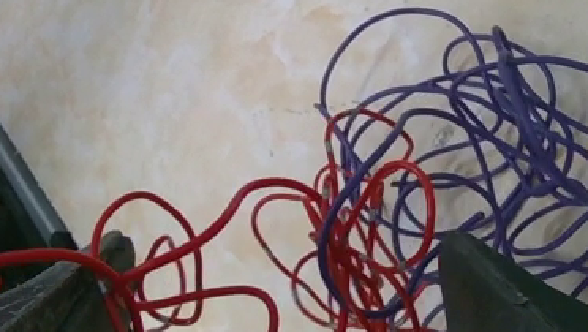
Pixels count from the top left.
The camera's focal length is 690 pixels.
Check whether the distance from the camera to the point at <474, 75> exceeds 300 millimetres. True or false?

False

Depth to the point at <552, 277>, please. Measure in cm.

20.2

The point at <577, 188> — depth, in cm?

19.9

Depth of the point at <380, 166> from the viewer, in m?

0.251

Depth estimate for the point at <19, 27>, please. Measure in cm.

48.7

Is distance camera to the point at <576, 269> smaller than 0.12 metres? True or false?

False

